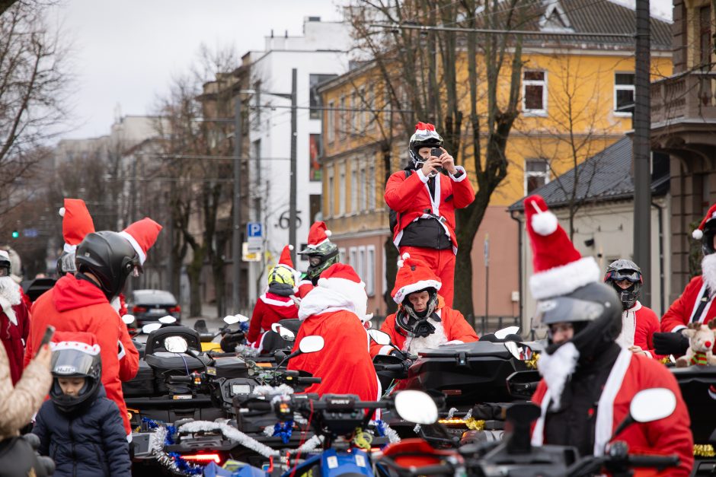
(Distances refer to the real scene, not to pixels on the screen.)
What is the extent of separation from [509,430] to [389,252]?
3280 cm

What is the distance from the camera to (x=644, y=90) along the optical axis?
1862 cm

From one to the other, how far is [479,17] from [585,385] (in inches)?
1016

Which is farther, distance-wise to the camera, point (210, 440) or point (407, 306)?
point (407, 306)

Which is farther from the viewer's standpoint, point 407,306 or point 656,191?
point 656,191

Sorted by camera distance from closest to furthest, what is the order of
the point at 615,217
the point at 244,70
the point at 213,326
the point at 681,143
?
the point at 681,143
the point at 615,217
the point at 213,326
the point at 244,70

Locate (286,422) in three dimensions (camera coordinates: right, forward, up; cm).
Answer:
(-44, 771, -112)

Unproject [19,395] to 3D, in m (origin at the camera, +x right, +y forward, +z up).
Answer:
(-1.50, 5.63, -0.70)

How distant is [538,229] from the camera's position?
541cm

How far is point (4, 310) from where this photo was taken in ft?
33.9

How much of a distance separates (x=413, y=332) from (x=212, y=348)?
4.52m

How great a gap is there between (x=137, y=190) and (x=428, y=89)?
48.5 metres

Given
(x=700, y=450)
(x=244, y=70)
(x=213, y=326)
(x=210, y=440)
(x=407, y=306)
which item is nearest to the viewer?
(x=700, y=450)

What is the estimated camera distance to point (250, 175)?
6956 centimetres

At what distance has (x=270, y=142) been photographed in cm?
7869

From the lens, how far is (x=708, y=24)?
72.2ft

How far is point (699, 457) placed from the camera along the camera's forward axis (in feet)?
23.4

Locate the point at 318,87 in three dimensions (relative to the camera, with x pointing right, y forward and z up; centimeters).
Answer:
(-222, 7062, 843)

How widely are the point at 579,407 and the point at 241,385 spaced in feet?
14.0

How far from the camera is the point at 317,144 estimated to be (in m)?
77.1

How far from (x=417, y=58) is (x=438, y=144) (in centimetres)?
2131

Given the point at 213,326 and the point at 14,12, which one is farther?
the point at 213,326

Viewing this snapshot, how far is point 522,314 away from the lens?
41906 millimetres
